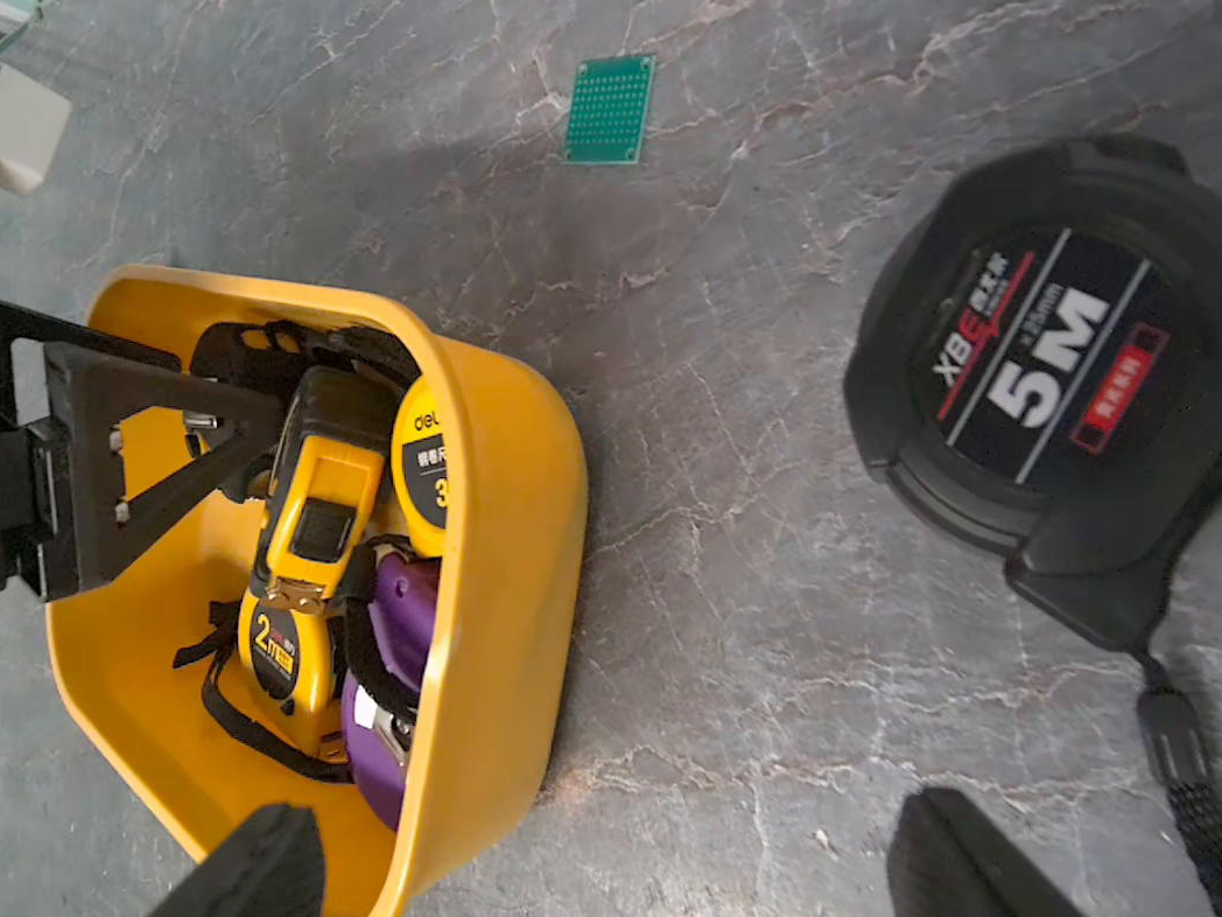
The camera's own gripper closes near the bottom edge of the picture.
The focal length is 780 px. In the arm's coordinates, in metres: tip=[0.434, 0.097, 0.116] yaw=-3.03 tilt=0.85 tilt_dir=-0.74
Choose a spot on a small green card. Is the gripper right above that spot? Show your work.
Small green card: at (610, 81)
Spot straight below the gripper: (890, 712)
Gap right in the image ≈ -0.077 m
Gap up in the image ≈ 0.168 m
Image right, in the arm's axes = (cos(yaw), sin(yaw)) = (cos(-3.03), sin(-3.03)) = (-0.994, -0.111)
Image up, in the arm's axes = (-sin(yaw), cos(yaw)) = (0.111, -0.994)
Move = gap right * image right + gap up * image up = -0.077 * (-0.994, -0.111) + 0.168 * (0.111, -0.994) = (0.095, -0.158) m
Goal = tip + move = (0.434, 0.097) + (0.095, -0.158) = (0.529, -0.061) m
Distance to move = sqrt(0.095^2 + (-0.158)^2) = 0.184 m
Lined up (within 0.02 m)? 0.184 >= 0.02, so no
